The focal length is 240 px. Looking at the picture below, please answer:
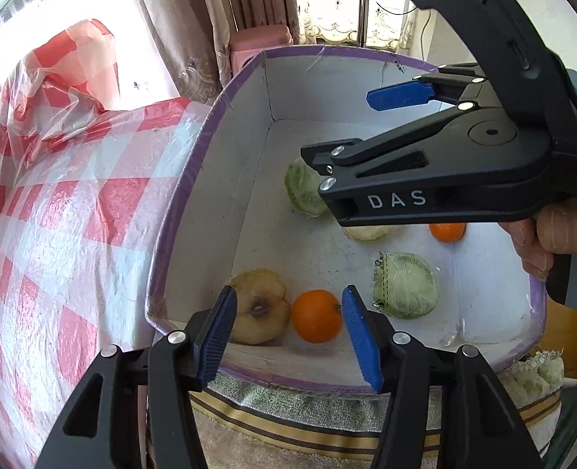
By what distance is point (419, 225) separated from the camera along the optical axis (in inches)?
9.33

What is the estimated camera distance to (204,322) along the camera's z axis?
83 millimetres

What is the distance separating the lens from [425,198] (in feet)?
0.22

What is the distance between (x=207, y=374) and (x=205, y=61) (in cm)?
111.6

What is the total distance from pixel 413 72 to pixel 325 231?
0.762 feet

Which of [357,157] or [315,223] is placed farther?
[315,223]

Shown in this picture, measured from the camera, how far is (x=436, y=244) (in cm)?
22.6

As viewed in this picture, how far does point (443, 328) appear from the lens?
0.615ft

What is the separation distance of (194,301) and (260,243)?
0.330 feet

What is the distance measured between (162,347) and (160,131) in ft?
0.61

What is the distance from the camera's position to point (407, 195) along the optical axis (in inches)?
2.76

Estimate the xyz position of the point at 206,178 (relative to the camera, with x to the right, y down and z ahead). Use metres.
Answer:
(-0.063, -0.043, 0.175)

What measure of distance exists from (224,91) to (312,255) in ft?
0.58

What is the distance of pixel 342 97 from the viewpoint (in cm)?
28.0

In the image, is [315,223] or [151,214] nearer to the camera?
[151,214]

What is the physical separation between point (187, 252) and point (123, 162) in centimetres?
10.8

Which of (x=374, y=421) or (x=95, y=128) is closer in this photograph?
(x=374, y=421)

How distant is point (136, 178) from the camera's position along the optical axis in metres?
0.16

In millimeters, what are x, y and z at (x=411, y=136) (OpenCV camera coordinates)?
(44, -35, 73)

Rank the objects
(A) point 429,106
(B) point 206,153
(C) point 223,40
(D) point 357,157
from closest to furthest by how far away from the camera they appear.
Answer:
(D) point 357,157 → (B) point 206,153 → (A) point 429,106 → (C) point 223,40

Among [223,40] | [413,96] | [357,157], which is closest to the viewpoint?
[357,157]

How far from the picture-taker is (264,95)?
0.895 feet

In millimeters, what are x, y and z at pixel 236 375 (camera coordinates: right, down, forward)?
(-23, 63, 92)
